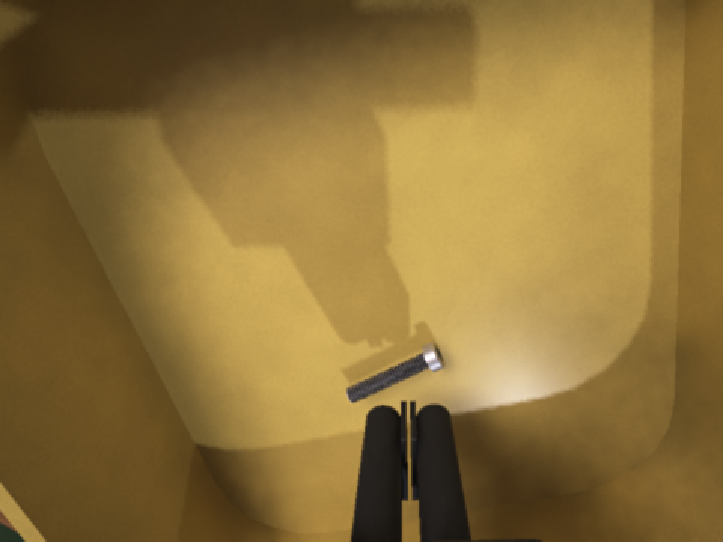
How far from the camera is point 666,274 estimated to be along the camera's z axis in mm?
113

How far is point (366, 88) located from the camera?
0.344 feet

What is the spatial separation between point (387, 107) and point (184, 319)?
0.310ft

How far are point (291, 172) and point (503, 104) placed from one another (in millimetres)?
63

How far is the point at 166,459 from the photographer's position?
0.458 feet

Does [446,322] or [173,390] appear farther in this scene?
[173,390]

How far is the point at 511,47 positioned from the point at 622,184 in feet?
0.17

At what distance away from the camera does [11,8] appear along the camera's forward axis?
0.10m

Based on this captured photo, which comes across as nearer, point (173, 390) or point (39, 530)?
point (39, 530)

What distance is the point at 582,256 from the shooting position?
11.4 cm

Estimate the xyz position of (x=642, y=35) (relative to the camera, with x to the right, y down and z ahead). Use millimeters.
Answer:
(73, -61, 92)

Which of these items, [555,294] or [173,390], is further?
[173,390]

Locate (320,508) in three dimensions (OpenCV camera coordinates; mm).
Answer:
(-16, 97, 161)

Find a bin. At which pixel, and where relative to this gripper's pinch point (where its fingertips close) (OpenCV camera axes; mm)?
(389, 213), offset (-5, -64, 4)

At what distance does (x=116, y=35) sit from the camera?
108 millimetres

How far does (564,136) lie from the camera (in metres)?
0.10

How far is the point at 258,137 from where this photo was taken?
11.3 centimetres

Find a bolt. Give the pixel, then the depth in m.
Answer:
[398,374], 0.127 m

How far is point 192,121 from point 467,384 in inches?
4.71
